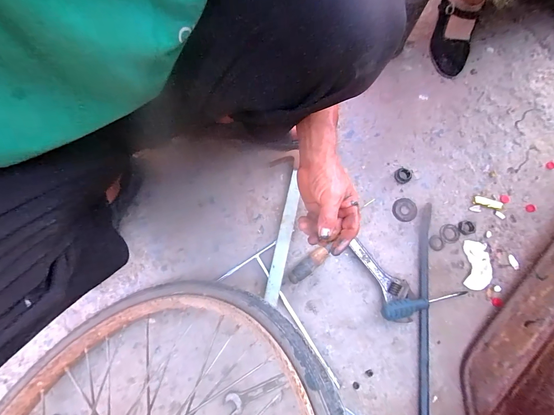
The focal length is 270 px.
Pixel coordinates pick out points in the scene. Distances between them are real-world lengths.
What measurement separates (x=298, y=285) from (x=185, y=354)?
0.248 m

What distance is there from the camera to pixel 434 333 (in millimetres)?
519

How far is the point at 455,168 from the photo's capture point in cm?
60.4

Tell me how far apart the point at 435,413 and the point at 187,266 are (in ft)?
1.795

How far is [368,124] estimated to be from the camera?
0.628 m

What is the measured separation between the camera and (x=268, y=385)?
49.1 centimetres

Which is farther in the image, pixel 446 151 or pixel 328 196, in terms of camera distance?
pixel 446 151

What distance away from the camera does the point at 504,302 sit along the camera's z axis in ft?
1.685

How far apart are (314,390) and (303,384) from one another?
0.57 inches

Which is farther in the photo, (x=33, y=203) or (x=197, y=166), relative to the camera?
(x=197, y=166)

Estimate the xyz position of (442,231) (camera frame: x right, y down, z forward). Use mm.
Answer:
(356, 52, 571)

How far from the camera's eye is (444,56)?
0.664 m

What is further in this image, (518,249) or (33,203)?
(518,249)

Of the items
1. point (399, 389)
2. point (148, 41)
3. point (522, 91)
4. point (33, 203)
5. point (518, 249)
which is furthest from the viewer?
point (522, 91)

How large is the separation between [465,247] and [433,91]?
0.384 meters

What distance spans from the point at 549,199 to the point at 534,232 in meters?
0.112

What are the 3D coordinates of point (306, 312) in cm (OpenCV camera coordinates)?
(5.9, 20.8, 52.8)

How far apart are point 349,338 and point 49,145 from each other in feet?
1.774

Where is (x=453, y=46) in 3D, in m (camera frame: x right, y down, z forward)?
(0.434, -0.396, 0.658)

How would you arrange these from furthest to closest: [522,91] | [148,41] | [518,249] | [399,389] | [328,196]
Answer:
[522,91]
[518,249]
[399,389]
[328,196]
[148,41]

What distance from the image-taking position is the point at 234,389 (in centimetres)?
48.8

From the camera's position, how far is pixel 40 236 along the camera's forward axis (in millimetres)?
250

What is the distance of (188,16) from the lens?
8.95 inches
